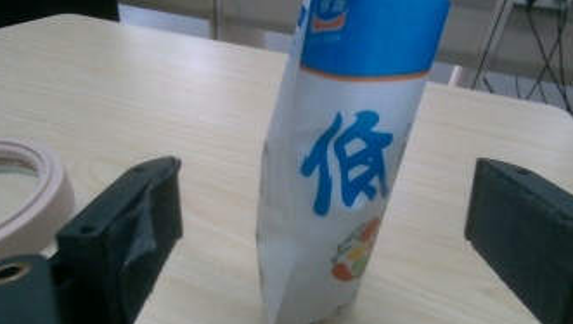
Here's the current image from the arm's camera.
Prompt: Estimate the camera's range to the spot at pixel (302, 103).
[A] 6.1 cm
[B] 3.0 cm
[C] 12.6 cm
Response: C

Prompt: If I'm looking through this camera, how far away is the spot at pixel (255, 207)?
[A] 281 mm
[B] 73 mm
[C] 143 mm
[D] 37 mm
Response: A

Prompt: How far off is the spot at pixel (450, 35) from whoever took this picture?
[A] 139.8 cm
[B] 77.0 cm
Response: A

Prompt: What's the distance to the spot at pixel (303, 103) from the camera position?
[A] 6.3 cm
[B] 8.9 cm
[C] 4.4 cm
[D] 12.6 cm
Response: D

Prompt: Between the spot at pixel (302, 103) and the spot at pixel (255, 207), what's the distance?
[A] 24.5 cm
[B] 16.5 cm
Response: B

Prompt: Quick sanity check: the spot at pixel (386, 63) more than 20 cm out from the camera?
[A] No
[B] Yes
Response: A

